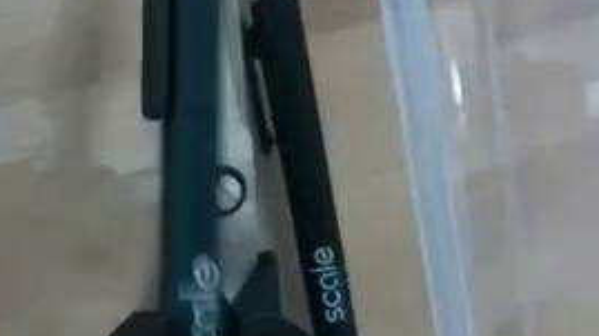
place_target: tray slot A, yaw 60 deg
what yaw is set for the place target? 60 deg
How far is the spot at pixel (x=348, y=63) from me, looking through this camera (millimetres)? No need to be exact. Leave out the unit. 190
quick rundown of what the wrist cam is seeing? Two dark pens with clips are seen close up, with dark gripper-like parts at the bottom edge. To the right is something clear with a pale bluish edge, and the surface behind is beige. The image is a bit blurry.
Estimate how far the black pen @ (x=303, y=234) lies from the spot at pixel (x=348, y=63) in the physical scene. [millimetres] No need to be exact. Leave out the unit. 52
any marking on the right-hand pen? The word "scale" in light lettering
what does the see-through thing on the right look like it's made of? It looks like clear plastic.
